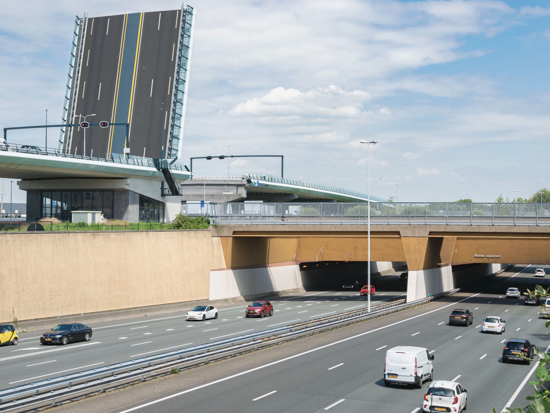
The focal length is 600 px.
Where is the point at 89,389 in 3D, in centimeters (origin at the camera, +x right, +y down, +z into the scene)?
(-652, 641, 2117)

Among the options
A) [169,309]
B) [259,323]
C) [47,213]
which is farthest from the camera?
[47,213]

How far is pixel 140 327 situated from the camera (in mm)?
41025

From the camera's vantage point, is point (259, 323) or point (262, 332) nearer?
point (262, 332)

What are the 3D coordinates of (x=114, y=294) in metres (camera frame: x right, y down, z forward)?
(-12.32, 6.77, 46.24)

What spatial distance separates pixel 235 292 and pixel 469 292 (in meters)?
29.7

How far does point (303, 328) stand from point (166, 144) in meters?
28.8

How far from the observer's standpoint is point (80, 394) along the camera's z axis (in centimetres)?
2060

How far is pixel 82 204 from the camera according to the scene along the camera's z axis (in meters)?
63.2

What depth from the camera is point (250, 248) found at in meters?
62.8

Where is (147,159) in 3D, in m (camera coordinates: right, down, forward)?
(-12.86, -4.76, 60.39)

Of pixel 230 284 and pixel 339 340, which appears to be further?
pixel 230 284

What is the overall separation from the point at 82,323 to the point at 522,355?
2961 centimetres

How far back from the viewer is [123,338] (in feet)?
117

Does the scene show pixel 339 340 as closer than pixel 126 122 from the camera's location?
Yes

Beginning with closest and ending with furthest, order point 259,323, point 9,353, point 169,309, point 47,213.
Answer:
1. point 9,353
2. point 259,323
3. point 169,309
4. point 47,213

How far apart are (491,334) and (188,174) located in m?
38.3

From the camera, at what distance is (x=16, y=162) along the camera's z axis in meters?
47.0

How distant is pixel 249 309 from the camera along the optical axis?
153 feet

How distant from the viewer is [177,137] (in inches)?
2274

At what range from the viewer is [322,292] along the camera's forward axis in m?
76.6

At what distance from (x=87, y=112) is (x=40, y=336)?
86.3 ft

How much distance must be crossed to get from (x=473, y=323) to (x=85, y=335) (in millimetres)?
27090
